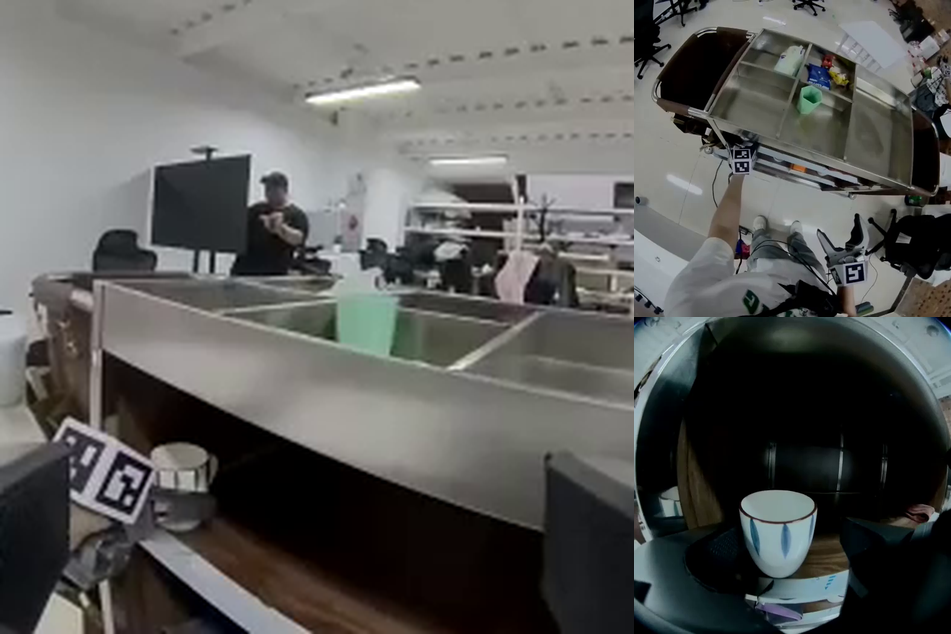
Which one is more in the foreground, the surface at column 161, row 327 or the surface at column 379, row 175? the surface at column 161, row 327
Depth comparison between the surface at column 384, row 144 and the surface at column 234, row 114: which is farther? the surface at column 384, row 144
The surface at column 391, row 57 — depth? [centimeters] Round it. around 366 cm
Need the farther of the surface at column 196, row 327 and the surface at column 216, row 161 from the camera. the surface at column 216, row 161
The surface at column 379, row 175 to the surface at column 391, row 57, how far? [centimeters] Round it. around 157 cm
Distance, the surface at column 384, row 144 to the surface at column 196, row 327? [centimeters] Round it. around 516 cm
